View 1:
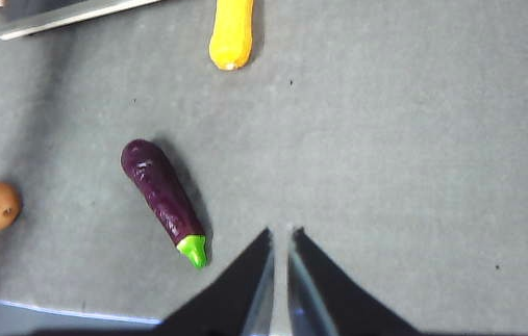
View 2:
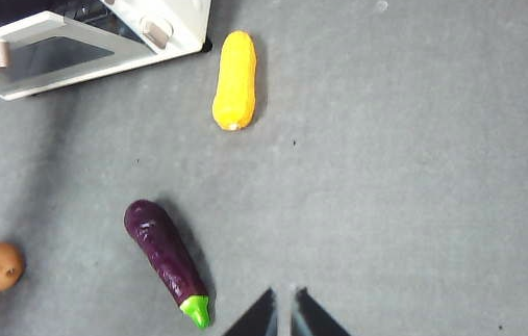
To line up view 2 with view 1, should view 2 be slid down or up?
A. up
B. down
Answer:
A
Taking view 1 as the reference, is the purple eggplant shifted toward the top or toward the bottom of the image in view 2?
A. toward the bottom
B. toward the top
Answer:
A
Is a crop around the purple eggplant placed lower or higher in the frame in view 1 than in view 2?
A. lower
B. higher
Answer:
B
